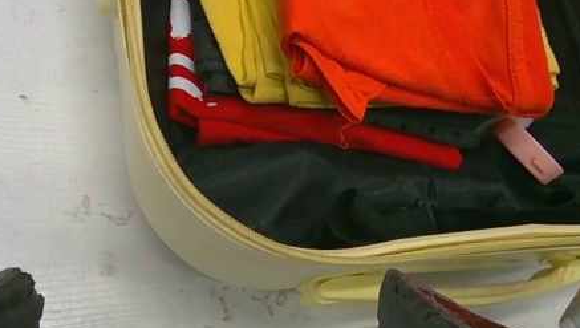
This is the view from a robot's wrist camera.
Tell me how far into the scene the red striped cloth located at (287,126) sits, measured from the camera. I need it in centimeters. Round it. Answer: 37 cm.
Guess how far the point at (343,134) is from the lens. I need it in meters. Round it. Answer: 0.38 m.
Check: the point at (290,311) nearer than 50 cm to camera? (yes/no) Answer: Yes.
